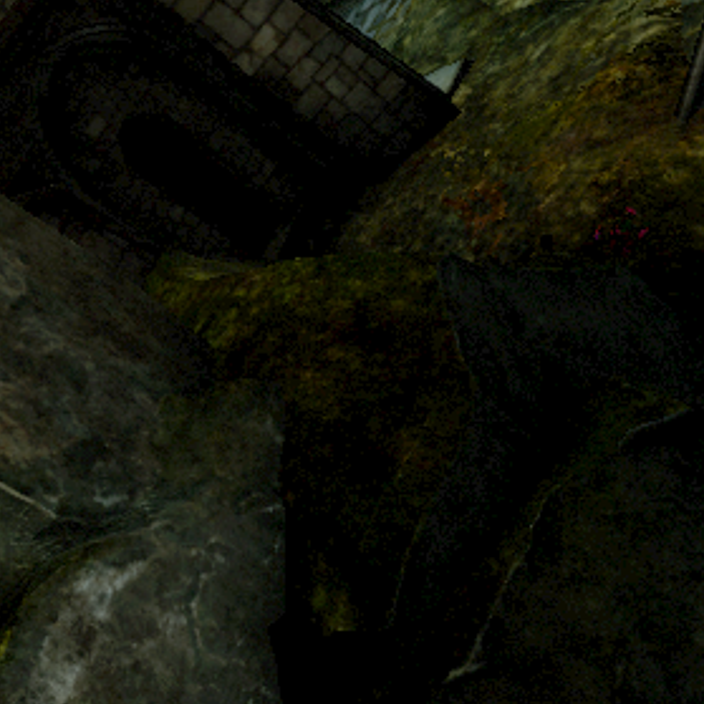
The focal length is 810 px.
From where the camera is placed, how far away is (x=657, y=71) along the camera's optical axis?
29.9ft

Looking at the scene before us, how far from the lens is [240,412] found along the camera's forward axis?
13.4ft

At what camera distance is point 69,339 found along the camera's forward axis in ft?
12.3

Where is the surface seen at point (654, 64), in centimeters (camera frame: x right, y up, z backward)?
(332, 327, -919)

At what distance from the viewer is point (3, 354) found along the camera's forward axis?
341 centimetres

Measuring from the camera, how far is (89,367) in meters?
3.77

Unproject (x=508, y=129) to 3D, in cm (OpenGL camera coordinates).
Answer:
(191, 286, -1025)

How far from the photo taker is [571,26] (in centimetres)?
1070

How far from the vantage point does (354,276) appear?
4.54 metres

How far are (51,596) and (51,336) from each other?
3.92 feet

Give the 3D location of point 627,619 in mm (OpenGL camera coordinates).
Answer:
(1036, -1011, -3407)

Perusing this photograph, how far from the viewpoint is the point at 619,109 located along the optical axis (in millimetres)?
8997

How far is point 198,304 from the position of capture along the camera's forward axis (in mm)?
5607
